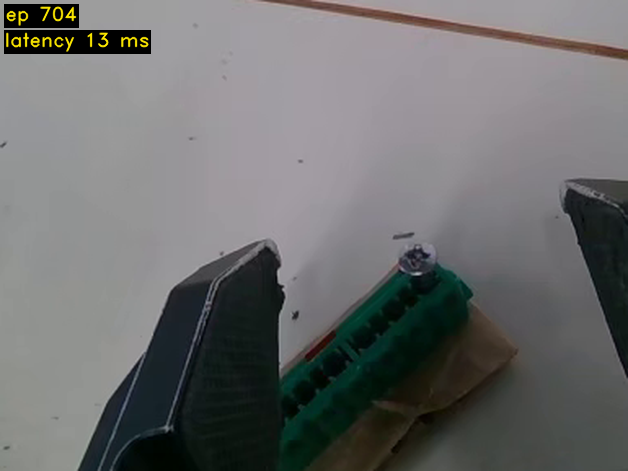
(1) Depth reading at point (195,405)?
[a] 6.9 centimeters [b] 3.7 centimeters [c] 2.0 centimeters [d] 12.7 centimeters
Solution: a
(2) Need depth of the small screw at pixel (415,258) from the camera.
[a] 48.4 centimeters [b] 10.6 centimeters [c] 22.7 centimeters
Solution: b
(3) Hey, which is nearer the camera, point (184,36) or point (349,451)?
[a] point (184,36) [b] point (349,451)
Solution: b
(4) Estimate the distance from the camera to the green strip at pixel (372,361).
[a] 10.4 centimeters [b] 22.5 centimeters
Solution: a
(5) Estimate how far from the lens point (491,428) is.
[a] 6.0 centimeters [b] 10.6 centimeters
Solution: b
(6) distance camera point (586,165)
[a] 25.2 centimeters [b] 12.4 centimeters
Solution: b
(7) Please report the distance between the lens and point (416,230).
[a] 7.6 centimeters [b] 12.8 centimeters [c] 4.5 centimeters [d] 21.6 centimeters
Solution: b
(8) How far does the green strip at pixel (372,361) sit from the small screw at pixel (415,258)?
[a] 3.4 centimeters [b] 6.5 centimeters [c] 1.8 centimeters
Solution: c
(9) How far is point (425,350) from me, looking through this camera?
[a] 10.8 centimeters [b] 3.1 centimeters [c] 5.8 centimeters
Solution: a
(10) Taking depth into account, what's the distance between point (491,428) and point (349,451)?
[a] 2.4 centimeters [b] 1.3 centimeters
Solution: a
